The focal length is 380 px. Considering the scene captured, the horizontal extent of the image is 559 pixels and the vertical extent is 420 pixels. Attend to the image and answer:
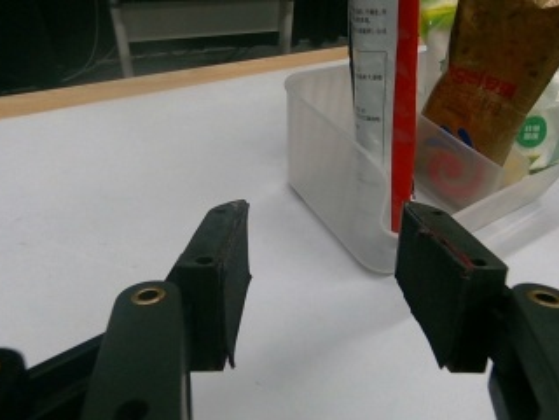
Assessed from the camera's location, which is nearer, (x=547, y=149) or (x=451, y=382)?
(x=451, y=382)

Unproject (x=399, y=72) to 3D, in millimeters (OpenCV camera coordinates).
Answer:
(59, -68, 186)

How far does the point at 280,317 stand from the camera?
0.782 feet

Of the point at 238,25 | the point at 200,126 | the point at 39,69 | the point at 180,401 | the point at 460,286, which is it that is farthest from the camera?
the point at 238,25

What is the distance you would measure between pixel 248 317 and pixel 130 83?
375 millimetres

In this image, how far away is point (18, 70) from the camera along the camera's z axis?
1451 millimetres

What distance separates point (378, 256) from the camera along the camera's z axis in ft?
0.820

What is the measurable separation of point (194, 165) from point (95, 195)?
8.5 centimetres

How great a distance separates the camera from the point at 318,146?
25.5 cm

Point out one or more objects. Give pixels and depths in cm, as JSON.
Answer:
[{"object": "red pouch", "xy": [385, 97], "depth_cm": 19.5}, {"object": "brown-sided pouch", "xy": [503, 79], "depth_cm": 25.2}, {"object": "tray", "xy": [329, 175], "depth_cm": 25.7}]

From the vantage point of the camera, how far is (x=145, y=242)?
275 millimetres

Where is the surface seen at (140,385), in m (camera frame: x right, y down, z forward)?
(-0.018, 0.023, 0.050)

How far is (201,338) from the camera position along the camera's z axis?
0.252 feet

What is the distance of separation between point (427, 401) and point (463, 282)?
0.170 metres

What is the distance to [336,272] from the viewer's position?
10.51 inches

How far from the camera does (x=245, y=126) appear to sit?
1.289 ft

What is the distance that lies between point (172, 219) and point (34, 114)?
0.686 ft
